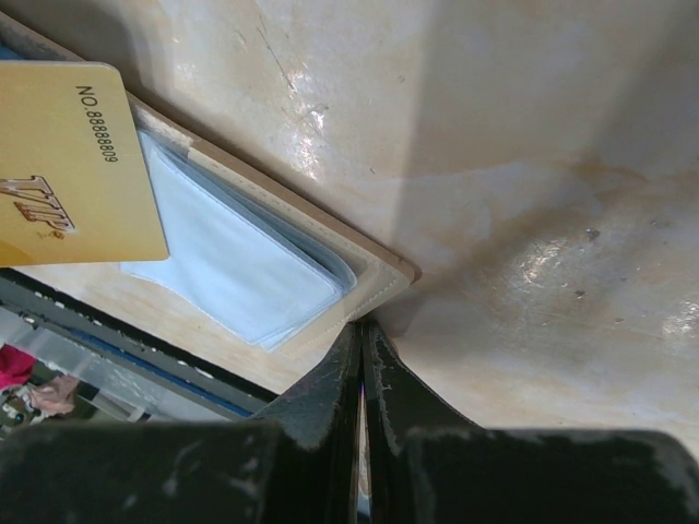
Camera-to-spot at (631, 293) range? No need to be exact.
9 centimeters
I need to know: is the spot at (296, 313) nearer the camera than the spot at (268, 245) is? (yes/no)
No
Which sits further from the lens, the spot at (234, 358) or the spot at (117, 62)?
The spot at (234, 358)
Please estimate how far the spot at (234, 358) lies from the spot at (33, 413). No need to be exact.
347 centimeters
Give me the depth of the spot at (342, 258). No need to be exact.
11 centimeters
